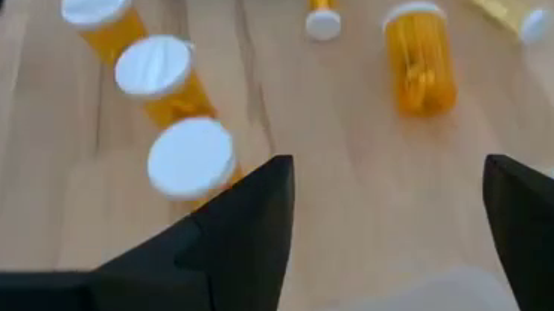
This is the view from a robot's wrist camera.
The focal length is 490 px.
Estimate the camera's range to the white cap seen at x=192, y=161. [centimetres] 24.6 centimetres.
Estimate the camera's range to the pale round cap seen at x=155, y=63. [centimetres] 28.7 centimetres.
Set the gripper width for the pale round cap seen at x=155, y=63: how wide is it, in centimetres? 4.6 centimetres.
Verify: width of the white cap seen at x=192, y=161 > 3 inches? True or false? False.
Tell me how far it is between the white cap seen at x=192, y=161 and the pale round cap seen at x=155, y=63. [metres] 0.075 metres.
